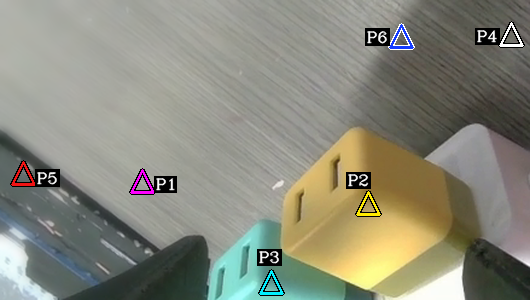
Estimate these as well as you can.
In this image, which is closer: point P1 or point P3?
point P3

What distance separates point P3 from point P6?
9.5 centimetres

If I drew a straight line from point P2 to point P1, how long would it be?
18.0 centimetres

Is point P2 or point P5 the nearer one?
point P2

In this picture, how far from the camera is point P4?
16.2 centimetres

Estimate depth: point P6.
18.1 centimetres

